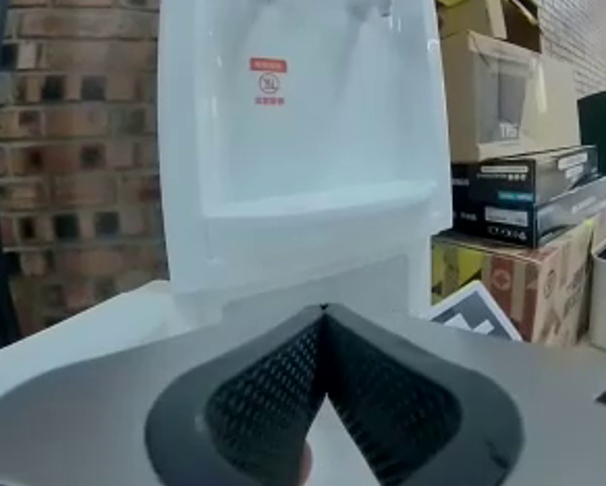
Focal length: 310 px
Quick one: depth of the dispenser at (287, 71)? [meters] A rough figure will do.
Roughly 0.25 m from the viewpoint.
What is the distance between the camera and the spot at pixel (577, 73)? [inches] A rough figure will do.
Maybe 53 in.
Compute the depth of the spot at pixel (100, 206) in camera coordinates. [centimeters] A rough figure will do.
It's roughly 50 cm from the lens.
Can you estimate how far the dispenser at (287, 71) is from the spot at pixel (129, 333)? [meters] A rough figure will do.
Just about 0.24 m.
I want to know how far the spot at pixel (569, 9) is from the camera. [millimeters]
Somewhere near 1242 mm.
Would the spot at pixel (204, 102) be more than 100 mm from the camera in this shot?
Yes
